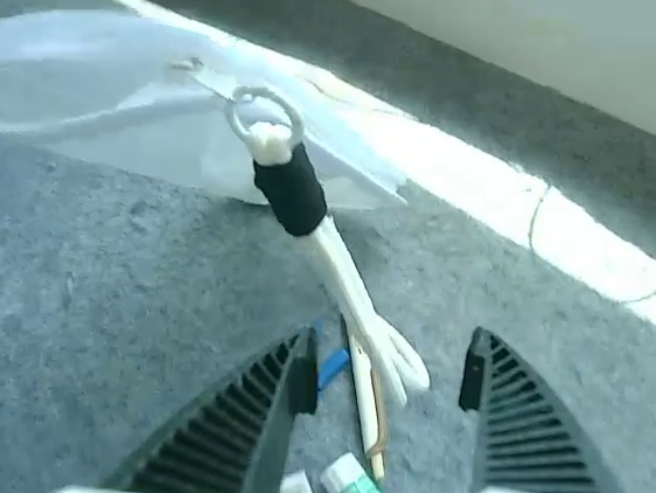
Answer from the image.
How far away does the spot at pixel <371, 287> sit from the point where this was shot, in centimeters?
32.8cm

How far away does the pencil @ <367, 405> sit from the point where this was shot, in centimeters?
27.7cm

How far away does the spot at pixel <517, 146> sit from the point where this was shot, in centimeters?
40.6cm

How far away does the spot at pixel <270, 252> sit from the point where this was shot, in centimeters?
34.3cm

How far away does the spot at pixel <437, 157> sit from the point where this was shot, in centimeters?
39.7cm

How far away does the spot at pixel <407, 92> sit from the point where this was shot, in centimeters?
44.3cm

